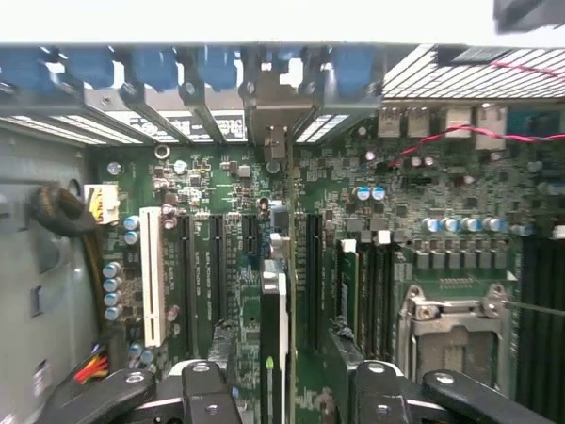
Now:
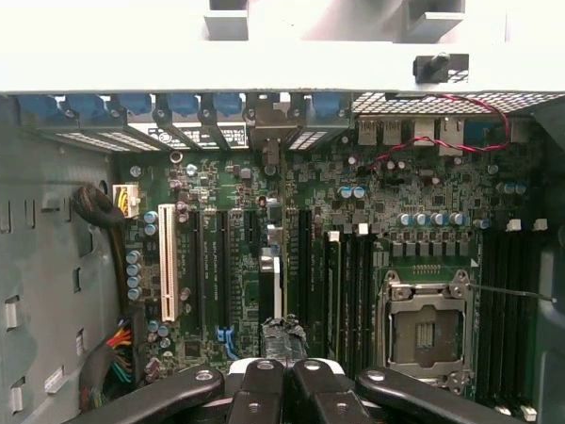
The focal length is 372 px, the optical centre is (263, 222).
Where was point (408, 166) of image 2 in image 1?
[435, 162]
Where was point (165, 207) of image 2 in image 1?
[148, 211]
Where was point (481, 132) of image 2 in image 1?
[524, 122]
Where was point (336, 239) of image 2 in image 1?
[352, 249]
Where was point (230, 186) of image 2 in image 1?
[226, 186]
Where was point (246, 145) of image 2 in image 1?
[244, 138]
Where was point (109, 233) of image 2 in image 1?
[83, 241]
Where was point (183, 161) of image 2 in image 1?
[170, 157]
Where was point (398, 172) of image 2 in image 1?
[424, 170]
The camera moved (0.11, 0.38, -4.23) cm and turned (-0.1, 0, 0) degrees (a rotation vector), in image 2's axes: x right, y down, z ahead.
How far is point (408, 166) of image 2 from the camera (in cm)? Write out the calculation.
Same point in image 1: (435, 162)
Lens distortion: small
Corrected for the turn = (435, 162) rotated by (0.1, 0, 0) degrees = (435, 161)
Shift in x = 435 − 408 = 27 px
Pixels from centre = 435 − 263 = 172 px
Depth = (focal length × move right − pixels from centre × move ahead) / shift = (372 × 0.11 − 172 × (-4.23)) / 27 = (40.92 − (-727.56)) / 27 = 768.48 / 27 = 28.5 cm
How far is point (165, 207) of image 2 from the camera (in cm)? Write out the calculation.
Same point in image 1: (148, 211)
Lens distortion: small
Corrected for the turn = (148, 211) rotated by (0.1, 0, 0) degrees = (148, 210)
Shift in x = 148 − 165 = -17 px
Pixels from centre = 148 − 263 = -115 px
Depth = (focal length × move right − pixels from centre × move ahead) / shift = (372 × 0.11 − (-115) × (-4.23)) / (-17) = (40.92 − 486.45) / (-17) = -445.53 / (-17) = 26.2 cm
